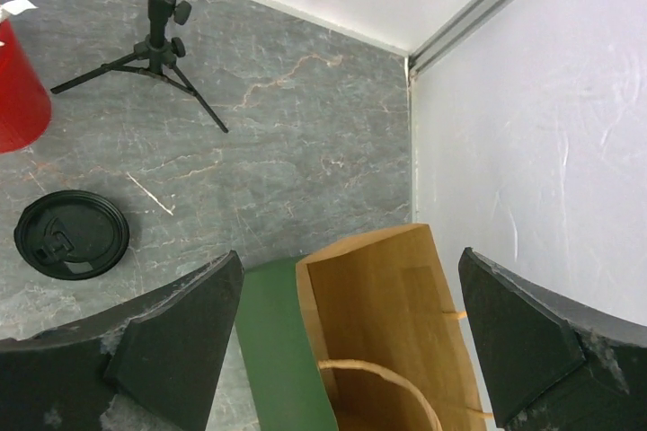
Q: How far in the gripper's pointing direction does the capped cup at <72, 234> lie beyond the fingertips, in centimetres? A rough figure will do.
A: 15cm
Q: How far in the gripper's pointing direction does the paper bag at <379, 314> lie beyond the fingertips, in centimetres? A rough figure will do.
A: 8cm
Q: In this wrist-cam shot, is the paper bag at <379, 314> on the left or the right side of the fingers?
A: Right
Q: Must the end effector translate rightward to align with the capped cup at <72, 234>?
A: No
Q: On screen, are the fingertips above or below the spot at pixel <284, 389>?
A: Above
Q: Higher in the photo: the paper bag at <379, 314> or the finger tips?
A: The finger tips
